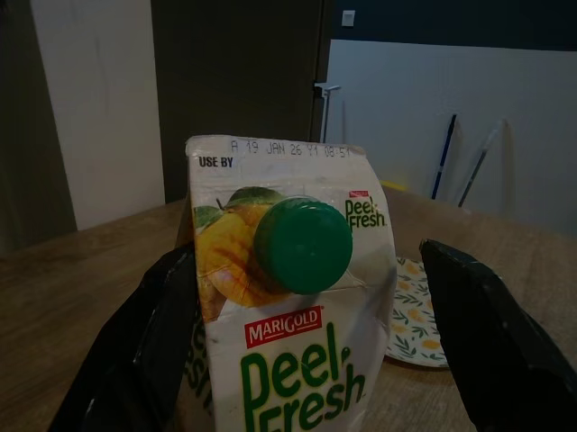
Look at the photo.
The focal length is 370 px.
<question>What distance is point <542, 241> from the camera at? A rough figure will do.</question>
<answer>603 millimeters.</answer>
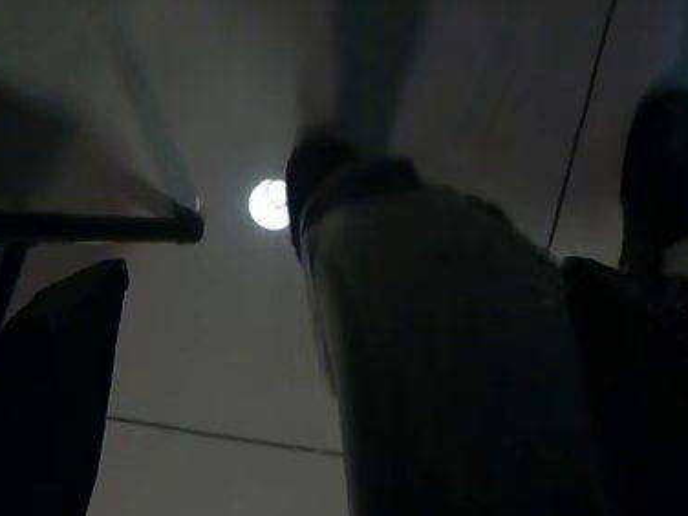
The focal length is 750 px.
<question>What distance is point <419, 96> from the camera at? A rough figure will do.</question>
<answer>619 millimeters.</answer>
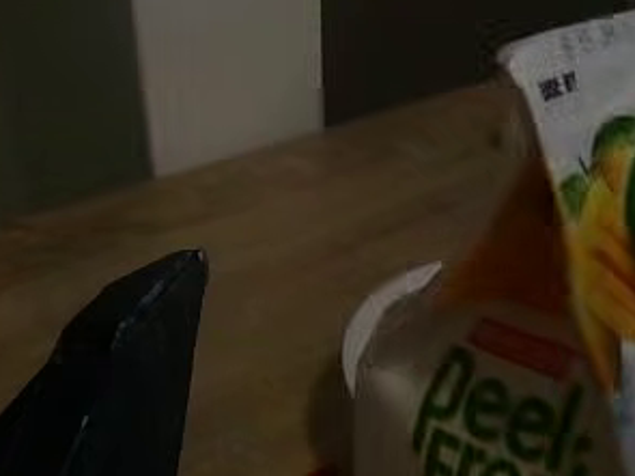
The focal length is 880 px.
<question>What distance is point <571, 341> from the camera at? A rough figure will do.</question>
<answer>130 millimeters.</answer>
